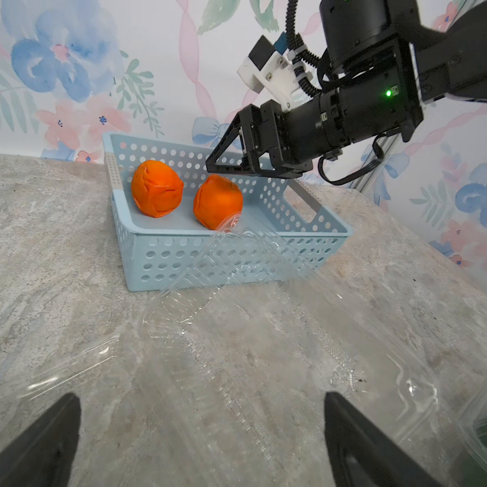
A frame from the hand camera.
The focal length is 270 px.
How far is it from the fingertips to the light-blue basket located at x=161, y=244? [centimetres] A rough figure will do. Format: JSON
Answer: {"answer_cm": 17}
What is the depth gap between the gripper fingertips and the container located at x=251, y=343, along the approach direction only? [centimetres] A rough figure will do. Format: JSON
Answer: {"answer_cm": 15}
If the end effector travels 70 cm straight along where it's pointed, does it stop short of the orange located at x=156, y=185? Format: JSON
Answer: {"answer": false}
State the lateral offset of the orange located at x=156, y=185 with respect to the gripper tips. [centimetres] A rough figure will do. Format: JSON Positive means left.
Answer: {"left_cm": 6}
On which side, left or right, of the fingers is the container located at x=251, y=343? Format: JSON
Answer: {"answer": "right"}
